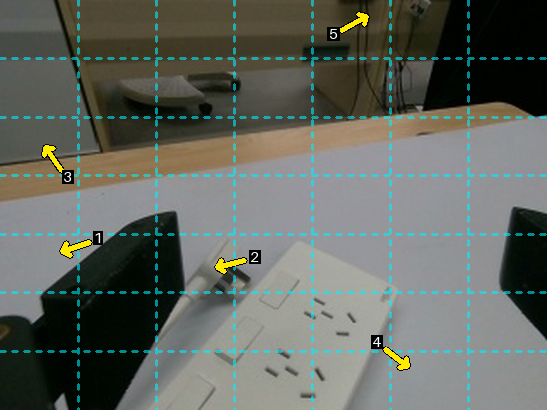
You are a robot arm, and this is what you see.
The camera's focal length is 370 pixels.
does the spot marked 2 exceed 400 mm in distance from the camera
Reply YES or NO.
NO.
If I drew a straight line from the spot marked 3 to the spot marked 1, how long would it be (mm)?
1192 mm.
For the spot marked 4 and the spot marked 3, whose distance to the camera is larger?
The spot marked 3.
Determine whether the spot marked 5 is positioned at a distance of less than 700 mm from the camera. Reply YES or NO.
NO.
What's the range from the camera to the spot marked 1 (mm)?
300 mm.
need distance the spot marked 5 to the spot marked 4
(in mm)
1572 mm.
